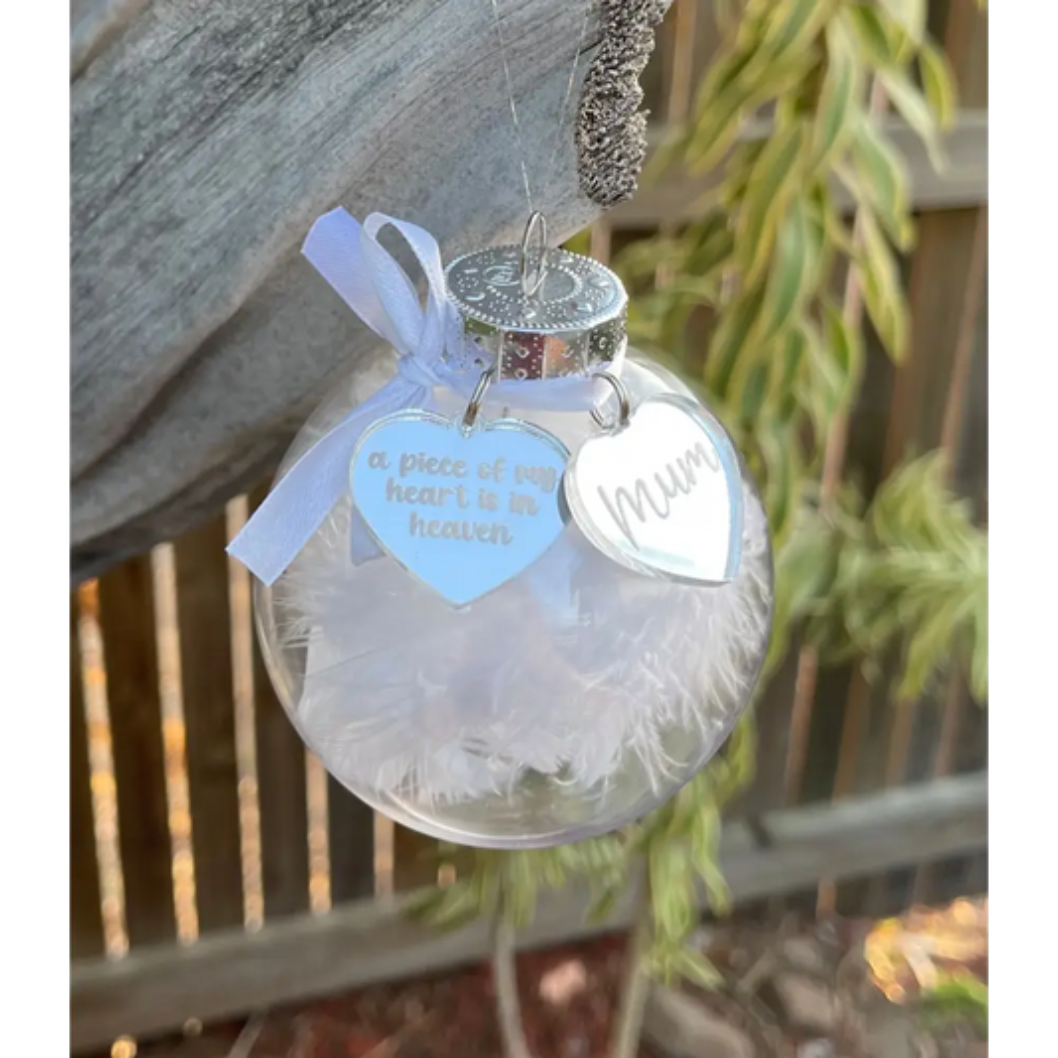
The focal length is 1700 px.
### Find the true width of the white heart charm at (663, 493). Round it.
roughly 3 cm

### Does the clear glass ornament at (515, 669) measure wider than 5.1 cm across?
yes

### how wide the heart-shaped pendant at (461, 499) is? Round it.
Approximately 3 cm.

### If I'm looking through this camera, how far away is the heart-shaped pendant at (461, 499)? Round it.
25 cm, roughly.

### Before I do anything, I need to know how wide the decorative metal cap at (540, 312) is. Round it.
Around 3 cm, I'd say.

